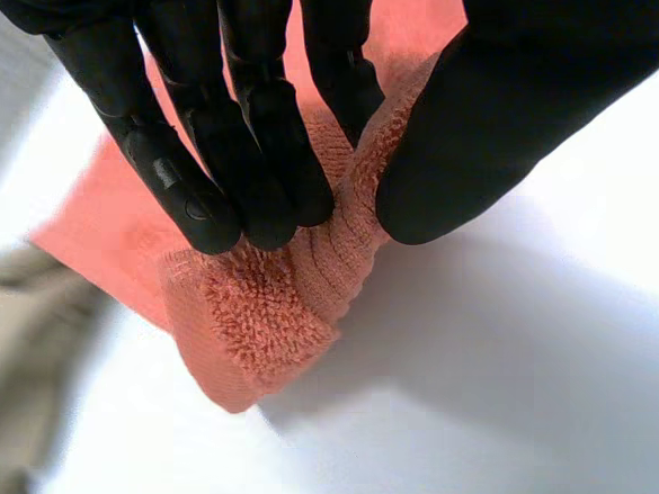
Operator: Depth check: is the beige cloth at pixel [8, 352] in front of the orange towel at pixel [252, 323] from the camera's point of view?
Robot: no
